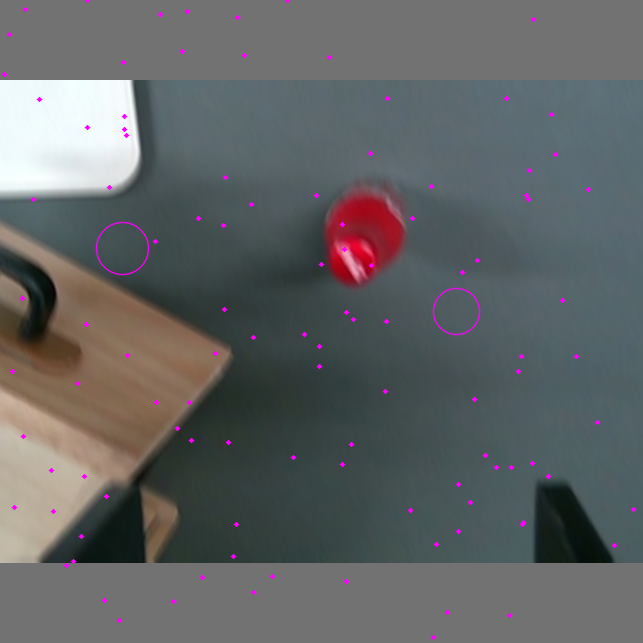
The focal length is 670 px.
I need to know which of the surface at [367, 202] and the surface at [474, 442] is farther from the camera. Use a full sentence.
Ranking the surface at [367, 202] and the surface at [474, 442] by depth, the farther comes out as the surface at [474, 442].
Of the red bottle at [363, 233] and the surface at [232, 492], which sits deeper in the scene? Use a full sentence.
For the red bottle at [363, 233] versus the surface at [232, 492], the deeper object is the surface at [232, 492].
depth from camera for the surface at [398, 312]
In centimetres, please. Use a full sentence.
The surface at [398, 312] sits 57.2 centimeters from the camera.
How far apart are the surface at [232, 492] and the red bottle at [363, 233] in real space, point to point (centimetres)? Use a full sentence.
A straight line from the surface at [232, 492] to the red bottle at [363, 233] would be 35.2 centimeters long.
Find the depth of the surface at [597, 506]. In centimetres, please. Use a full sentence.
Relative to the camera, the surface at [597, 506] sits at a depth of 60.5 centimeters.
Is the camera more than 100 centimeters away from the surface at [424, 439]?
No.
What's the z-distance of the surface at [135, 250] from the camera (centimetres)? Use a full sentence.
Along the camera's viewing axis, the surface at [135, 250] is 58.5 centimeters out.
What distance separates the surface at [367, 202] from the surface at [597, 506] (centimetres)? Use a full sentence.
The surface at [367, 202] and the surface at [597, 506] are 37.3 centimeters apart.
